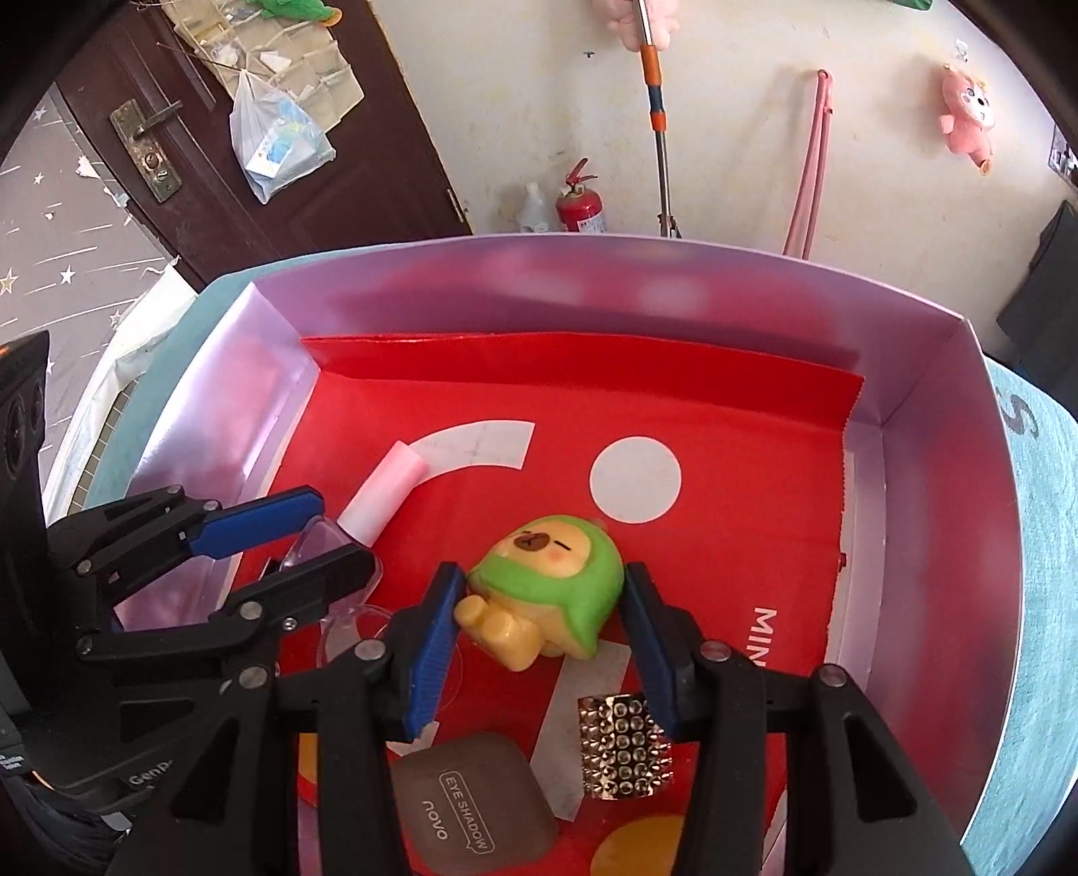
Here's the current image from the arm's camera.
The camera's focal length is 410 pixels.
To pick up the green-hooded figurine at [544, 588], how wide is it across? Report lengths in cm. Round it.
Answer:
The green-hooded figurine at [544, 588]: about 4 cm.
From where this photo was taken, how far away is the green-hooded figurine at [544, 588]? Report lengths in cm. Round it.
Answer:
Maybe 10 cm.
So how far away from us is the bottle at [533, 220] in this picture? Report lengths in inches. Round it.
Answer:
I'd estimate 42 in.
